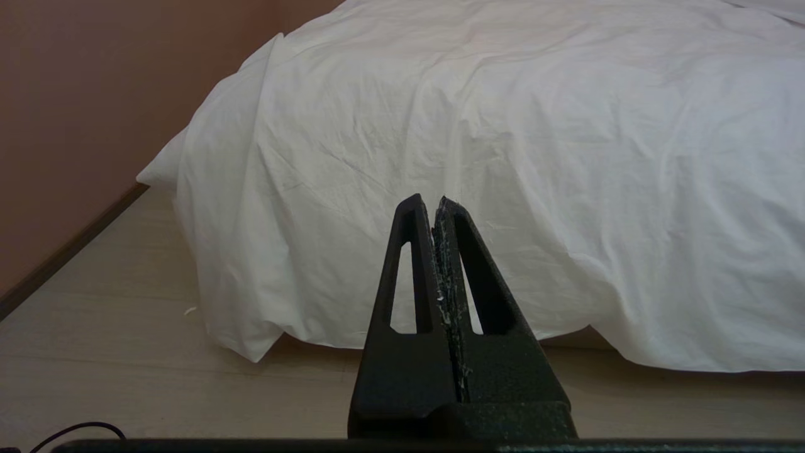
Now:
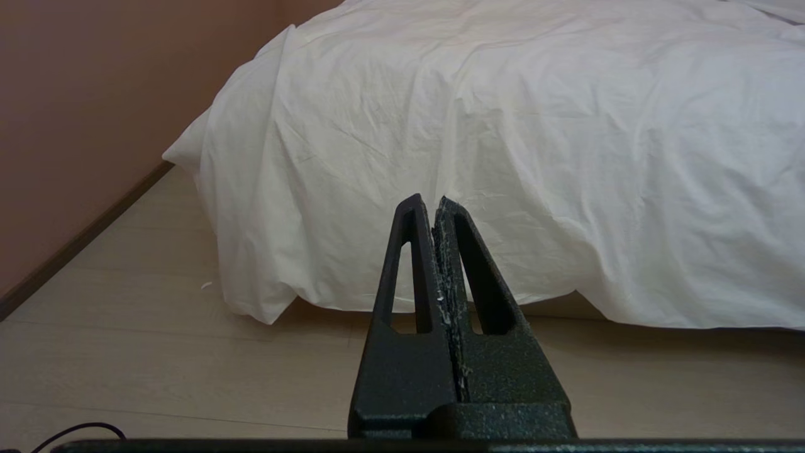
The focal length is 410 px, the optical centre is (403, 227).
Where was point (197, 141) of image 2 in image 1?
[173, 164]
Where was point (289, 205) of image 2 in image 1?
[275, 236]
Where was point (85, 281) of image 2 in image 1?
[59, 306]
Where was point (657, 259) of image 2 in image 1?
[684, 299]
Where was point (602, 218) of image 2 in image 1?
[624, 254]
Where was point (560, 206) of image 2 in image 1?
[577, 242]
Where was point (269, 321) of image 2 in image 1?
[254, 359]
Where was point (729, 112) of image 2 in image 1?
[767, 136]
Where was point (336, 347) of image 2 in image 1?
[328, 382]
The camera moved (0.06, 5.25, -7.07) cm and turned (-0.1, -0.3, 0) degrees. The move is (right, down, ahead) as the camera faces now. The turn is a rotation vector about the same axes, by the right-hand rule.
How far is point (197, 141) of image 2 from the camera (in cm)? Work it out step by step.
Same point in image 1: (173, 164)
Lens distortion: small
With the camera's turn undone = (173, 164) rotated by (0.1, 0.3, 0) degrees = (176, 163)
Parallax in y = 163 - 141 = 22 px
Pixels from centre = 163 - 227 = -64 px
Depth = (focal length * move down - pixels from centre * move ahead) / parallax = (410 * 5.25 - (-64) * (-7.07)) / 22 = (2152.5 - 452.48) / 22 = 1700.02 / 22 = 77.3 cm
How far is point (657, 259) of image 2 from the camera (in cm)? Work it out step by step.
Same point in image 1: (684, 299)
Lens distortion: small
With the camera's turn undone = (684, 299) rotated by (0.1, 0.3, 0) degrees = (687, 299)
Parallax in y = 299 - 259 = 40 px
Pixels from centre = 299 - 227 = 72 px
Depth = (focal length * move down - pixels from centre * move ahead) / parallax = (410 * 5.25 - 72 * (-7.07)) / 40 = (2152.5 - (-509.04)) / 40 = 2661.54 / 40 = 66.5 cm
